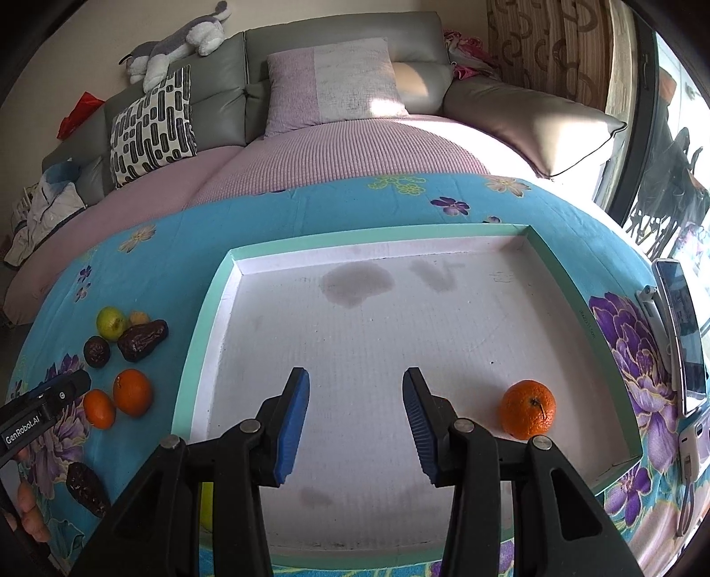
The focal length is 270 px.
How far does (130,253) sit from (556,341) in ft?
1.79

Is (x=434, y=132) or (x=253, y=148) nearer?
(x=434, y=132)

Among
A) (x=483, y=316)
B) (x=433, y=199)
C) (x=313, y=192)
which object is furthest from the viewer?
(x=313, y=192)

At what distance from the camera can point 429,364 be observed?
17.1 cm

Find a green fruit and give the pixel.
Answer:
(207,506)

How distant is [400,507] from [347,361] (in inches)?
3.94

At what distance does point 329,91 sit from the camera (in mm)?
565

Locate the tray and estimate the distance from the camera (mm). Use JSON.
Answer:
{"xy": [209, 320], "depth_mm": 186}

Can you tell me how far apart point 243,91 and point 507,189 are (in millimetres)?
965

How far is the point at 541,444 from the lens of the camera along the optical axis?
6.2 centimetres

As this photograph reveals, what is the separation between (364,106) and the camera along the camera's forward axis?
58.4cm

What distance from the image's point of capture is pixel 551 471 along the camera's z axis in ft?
0.17

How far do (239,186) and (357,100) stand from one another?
42.6 cm

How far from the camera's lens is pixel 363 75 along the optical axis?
55.6cm

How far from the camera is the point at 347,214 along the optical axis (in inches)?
11.77

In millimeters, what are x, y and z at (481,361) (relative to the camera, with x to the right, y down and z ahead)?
(87, 38, 168)

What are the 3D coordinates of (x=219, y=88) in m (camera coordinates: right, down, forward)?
(-0.501, -0.812, 0.682)

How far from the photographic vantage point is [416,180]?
13.67 inches
